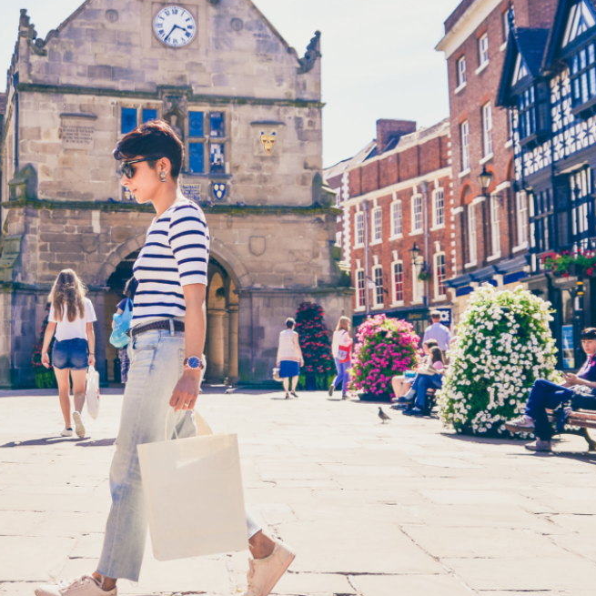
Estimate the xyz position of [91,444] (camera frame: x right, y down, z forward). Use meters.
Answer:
(-2.10, 1.49, 9.75)

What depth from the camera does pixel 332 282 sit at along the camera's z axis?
2552 cm

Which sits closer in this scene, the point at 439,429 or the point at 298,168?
the point at 439,429

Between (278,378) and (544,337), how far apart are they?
12.2 metres

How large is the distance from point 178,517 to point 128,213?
21658 mm

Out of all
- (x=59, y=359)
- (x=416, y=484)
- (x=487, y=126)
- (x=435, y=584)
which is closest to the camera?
(x=435, y=584)

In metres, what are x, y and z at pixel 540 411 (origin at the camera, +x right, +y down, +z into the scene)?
(2.41, 1.13, 9.58)

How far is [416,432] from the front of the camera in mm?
11546

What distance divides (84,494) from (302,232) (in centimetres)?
1950

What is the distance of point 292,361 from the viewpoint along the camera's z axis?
19.8 metres

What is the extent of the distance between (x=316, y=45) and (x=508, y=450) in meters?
18.5

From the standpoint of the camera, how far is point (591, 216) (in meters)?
25.3

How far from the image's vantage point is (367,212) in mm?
50738

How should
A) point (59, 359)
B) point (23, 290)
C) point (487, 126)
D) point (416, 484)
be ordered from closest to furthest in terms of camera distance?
point (416, 484)
point (59, 359)
point (23, 290)
point (487, 126)

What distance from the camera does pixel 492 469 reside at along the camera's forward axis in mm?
8065

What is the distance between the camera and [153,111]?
25.2 m

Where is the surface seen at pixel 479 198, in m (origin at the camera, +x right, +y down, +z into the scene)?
(6.54, -3.59, 34.59)

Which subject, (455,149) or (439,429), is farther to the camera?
(455,149)

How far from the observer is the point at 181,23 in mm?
25413

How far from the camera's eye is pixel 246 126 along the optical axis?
2552 cm

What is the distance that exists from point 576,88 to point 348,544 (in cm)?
2366

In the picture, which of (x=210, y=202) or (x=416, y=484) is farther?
(x=210, y=202)

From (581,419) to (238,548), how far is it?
20.4ft
